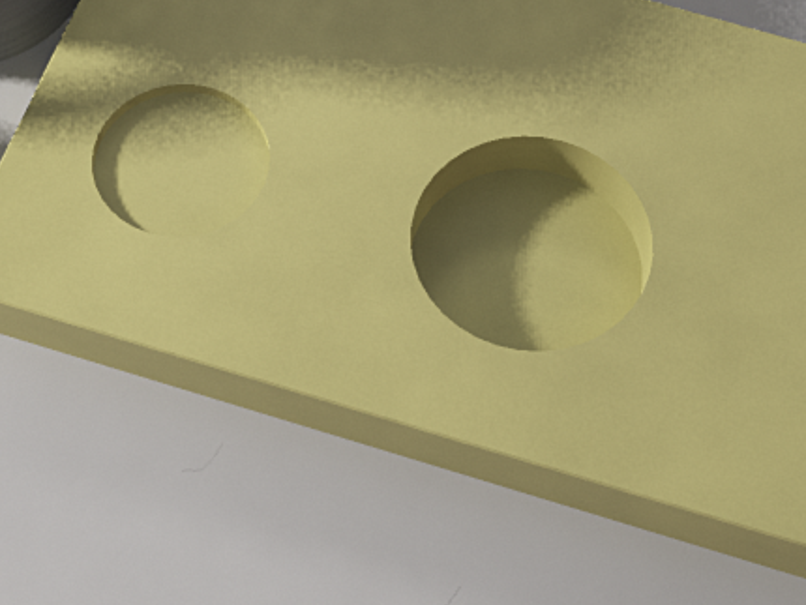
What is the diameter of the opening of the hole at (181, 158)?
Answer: 40 mm.
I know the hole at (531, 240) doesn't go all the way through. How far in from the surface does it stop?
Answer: 14 mm.
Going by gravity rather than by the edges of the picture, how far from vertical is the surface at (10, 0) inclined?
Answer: 4°.
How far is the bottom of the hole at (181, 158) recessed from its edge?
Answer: 3 mm.
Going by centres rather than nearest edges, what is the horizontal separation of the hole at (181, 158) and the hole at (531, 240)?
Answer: 81 mm.
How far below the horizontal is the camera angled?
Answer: 64°.
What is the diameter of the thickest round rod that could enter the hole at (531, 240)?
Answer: 54 mm.
